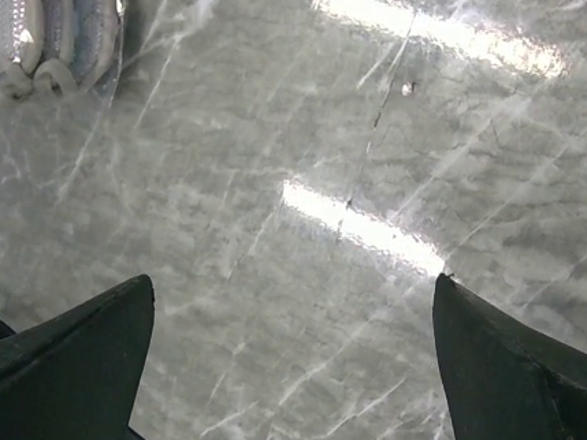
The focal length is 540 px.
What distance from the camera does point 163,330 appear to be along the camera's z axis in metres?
0.32

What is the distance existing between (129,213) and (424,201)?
184 millimetres

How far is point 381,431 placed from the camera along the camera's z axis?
0.26m

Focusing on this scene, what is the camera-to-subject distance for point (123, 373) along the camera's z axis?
0.13 meters

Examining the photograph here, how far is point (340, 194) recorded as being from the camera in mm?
253

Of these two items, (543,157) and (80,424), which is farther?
(543,157)

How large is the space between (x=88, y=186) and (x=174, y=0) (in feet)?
0.42

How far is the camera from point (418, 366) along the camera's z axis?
0.793ft

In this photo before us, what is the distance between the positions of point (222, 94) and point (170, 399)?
18.4 centimetres

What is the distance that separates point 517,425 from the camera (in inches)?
3.37

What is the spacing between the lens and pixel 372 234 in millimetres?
247

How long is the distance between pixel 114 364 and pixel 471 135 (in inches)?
6.46

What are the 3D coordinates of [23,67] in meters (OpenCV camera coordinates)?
(-0.140, -0.079, 0.282)

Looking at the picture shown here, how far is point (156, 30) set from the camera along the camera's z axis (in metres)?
0.30

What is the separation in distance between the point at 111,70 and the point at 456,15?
0.639ft

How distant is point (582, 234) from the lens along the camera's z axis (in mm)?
201

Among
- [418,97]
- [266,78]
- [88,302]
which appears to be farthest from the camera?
[266,78]

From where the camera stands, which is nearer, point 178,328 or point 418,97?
point 418,97

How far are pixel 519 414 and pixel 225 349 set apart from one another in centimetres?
23.1

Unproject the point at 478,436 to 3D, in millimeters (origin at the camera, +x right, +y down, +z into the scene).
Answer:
(37, 43, 105)

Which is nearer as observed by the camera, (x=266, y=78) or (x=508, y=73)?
(x=508, y=73)

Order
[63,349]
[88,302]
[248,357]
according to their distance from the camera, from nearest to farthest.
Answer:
[63,349], [88,302], [248,357]

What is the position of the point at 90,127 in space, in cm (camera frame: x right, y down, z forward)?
(-12.6, -5.8, 33.8)
